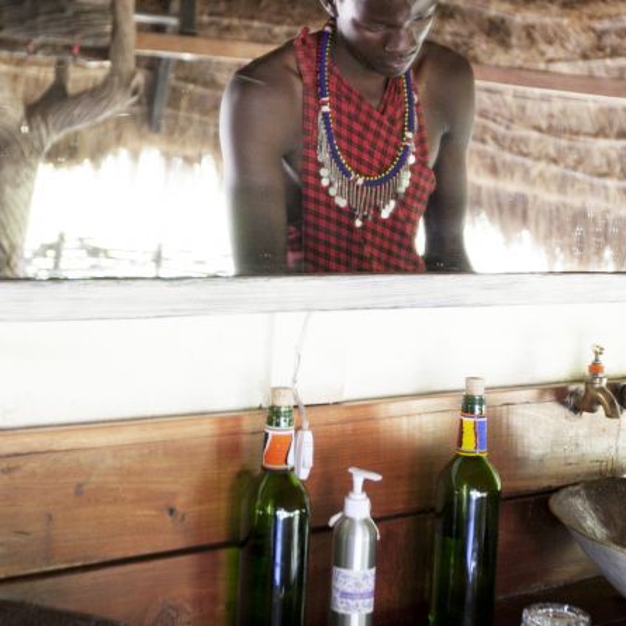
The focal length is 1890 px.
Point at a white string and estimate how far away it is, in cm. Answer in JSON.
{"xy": [304, 428], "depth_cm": 249.9}
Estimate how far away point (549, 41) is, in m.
2.729
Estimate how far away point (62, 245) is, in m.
2.320
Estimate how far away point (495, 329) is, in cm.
279.6
